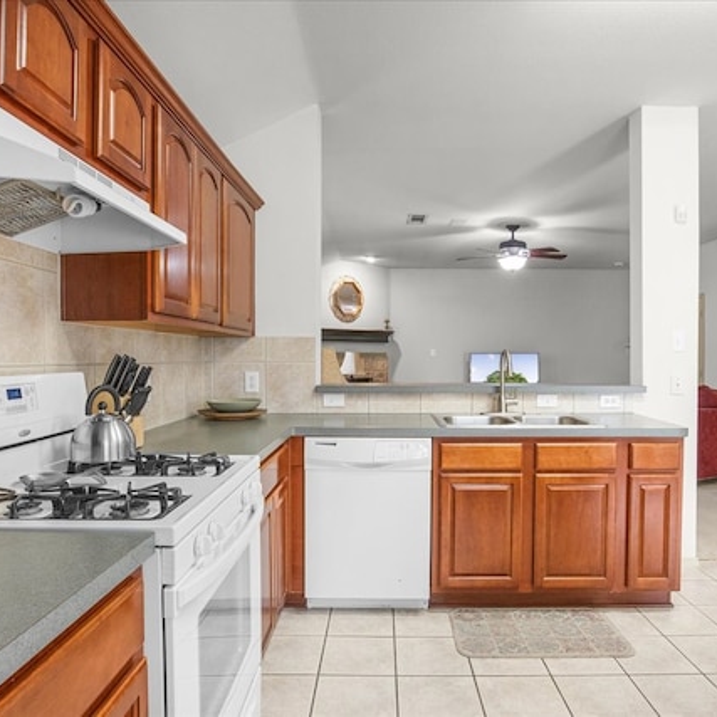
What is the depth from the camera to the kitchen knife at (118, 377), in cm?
196.9
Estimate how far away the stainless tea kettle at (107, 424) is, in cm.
162.7
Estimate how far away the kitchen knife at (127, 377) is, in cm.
199.5
